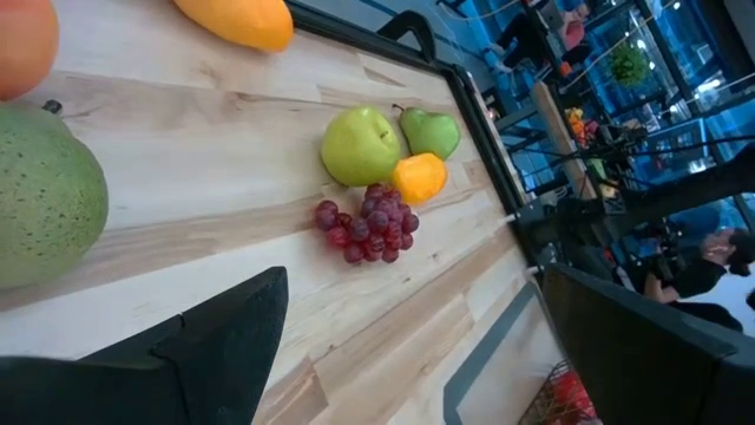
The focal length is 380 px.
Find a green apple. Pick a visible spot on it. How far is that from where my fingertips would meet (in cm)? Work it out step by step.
Where the fingertips would meet: pixel (416, 283), depth ≈ 11.0 cm
Green apple: pixel (360, 151), depth ≈ 35.6 cm
Ahead = object depth - fingertip depth = 35.6 - 11.0 = 24.6 cm
Right of the fingertips ≈ -2.9 cm
Down from the fingertips ≈ -7.9 cm
Total distance = sqrt(ahead^2 + right^2 + down^2) = sqrt(24.6^2 + (-2.9)^2 + (-7.9)^2) = 26.0 cm
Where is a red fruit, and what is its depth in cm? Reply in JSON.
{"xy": [339, 240], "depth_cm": 32.8}
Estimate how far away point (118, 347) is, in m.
0.063
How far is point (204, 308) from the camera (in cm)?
7.8
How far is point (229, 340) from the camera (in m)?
0.074
